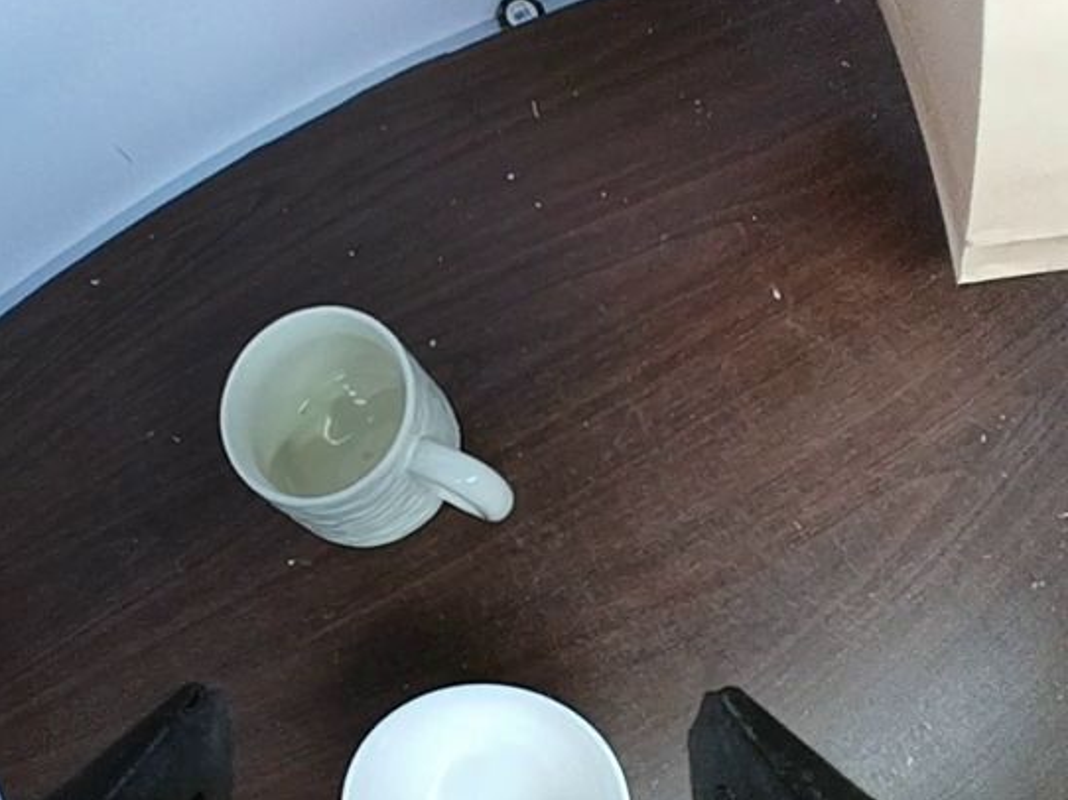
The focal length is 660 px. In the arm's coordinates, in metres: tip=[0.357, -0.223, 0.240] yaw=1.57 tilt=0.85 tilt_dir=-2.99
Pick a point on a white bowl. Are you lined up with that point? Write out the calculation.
White bowl: pixel (487, 781)
Spot straight below the gripper: (540, 679)
Error right in the image ≈ -0.024 m
Error up in the image ≈ -0.050 m
Image right, in the arm's axes = (cos(yaw), sin(yaw)) = (cos(1.57), sin(1.57)) = (0.001, 1.000)
Image up, in the arm's axes = (-sin(yaw), cos(yaw)) = (-1.000, 0.001)
Move = error right * image right + error up * image up = -0.024 * (0.001, 1.000) + (-0.050) * (-1.000, 0.001) = (0.050, -0.024) m
New position = tip + move = (0.357, -0.223) + (0.050, -0.024) = (0.407, -0.247) m
Distance to move = sqrt(0.050^2 + (-0.024)^2) = 0.055 m
Lined up (within 0.02 m)? 0.055 >= 0.02, so no
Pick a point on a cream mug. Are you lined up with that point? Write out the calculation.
Cream mug: pixel (339, 426)
Spot straight below the gripper: (540, 679)
Error right in the image ≈ -0.102 m
Error up in the image ≈ 0.129 m
Image right, in the arm's axes = (cos(yaw), sin(yaw)) = (cos(1.57), sin(1.57)) = (0.001, 1.000)
Image up, in the arm's axes = (-sin(yaw), cos(yaw)) = (-1.000, 0.001)
Move = error right * image right + error up * image up = -0.102 * (0.001, 1.000) + 0.129 * (-1.000, 0.001) = (-0.129, -0.102) m
New position = tip + move = (0.357, -0.223) + (-0.129, -0.102) = (0.228, -0.325) m
Distance to move = sqrt((-0.129)^2 + (-0.102)^2) = 0.164 m
Lined up (within 0.02 m)? 0.164 >= 0.02, so no
